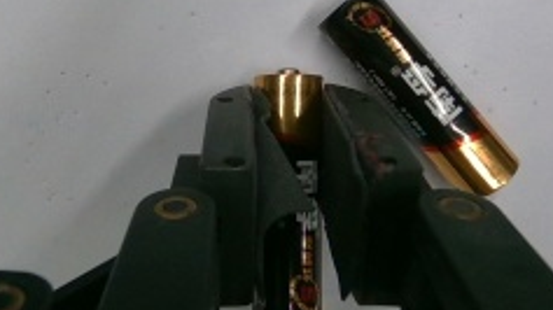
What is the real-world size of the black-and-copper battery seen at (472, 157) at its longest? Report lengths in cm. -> ~4.8 centimetres.
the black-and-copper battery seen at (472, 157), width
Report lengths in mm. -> ~12 millimetres.
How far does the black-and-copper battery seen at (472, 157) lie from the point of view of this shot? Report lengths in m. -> ~0.101 metres.
